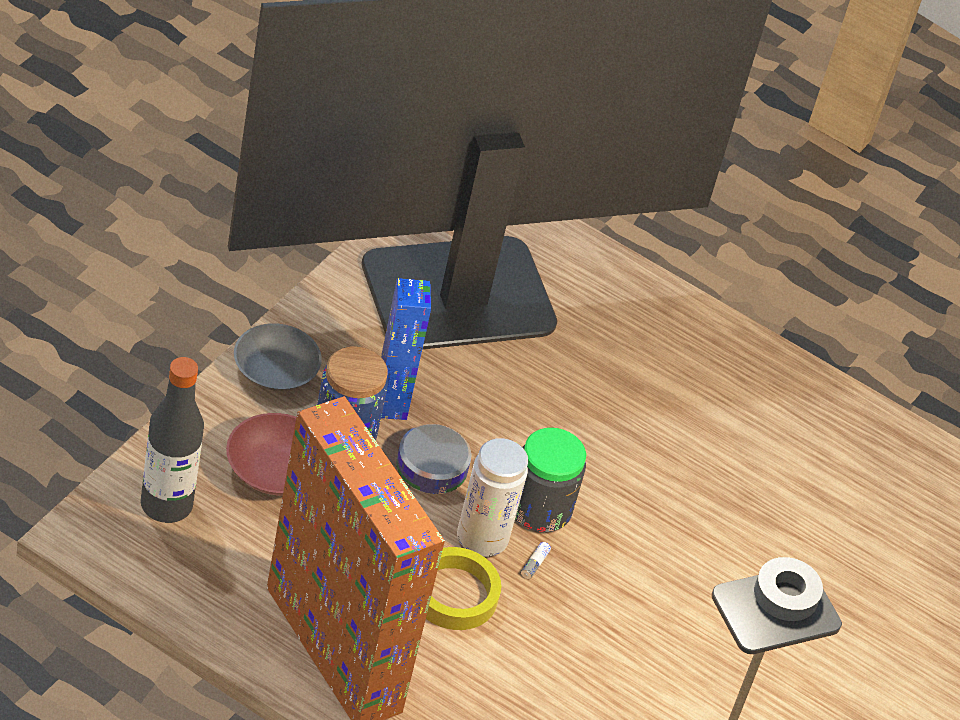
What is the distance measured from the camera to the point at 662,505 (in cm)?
332.8

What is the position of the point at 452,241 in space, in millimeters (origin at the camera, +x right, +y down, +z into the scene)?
(-33, -144, 3416)

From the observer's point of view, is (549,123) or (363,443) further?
(549,123)

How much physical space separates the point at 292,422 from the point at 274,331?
15.1 cm

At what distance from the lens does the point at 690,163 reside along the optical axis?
3.44m

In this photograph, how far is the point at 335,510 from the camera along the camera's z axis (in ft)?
9.57

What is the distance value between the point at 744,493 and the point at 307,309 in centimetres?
57.9

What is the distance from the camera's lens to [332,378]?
3.23 metres

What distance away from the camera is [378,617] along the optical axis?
290.2 centimetres

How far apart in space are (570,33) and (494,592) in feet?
2.11

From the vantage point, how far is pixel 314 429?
291.6 centimetres

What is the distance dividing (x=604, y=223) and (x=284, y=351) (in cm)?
158.7

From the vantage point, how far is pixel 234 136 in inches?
192.48

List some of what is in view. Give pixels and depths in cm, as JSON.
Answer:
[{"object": "jar", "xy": [493, 497], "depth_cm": 314.7}, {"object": "monitor", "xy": [482, 134], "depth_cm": 329.6}]

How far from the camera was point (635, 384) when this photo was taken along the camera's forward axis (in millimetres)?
3453

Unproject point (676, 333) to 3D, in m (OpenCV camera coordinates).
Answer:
(0.246, -0.033, 3.524)

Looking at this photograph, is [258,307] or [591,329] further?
[258,307]

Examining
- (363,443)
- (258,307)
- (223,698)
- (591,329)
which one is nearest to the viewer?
(363,443)
